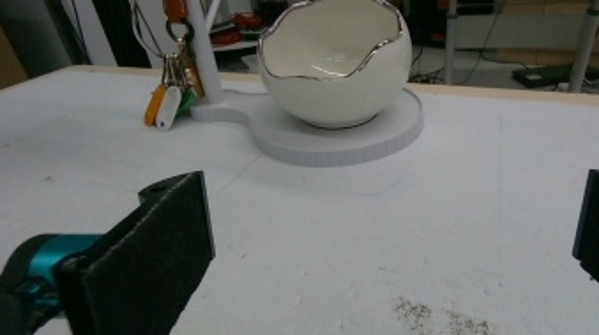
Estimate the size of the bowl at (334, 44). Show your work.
Physical size ~ 12.4 cm
Opposite edges: (266, 87), (409, 33)
Size in the image = sqrt((409 - 266)**2 + (87 - 33)**2) = 153 px
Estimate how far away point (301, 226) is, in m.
0.258
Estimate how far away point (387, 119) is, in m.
0.354
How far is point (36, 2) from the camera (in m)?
1.669
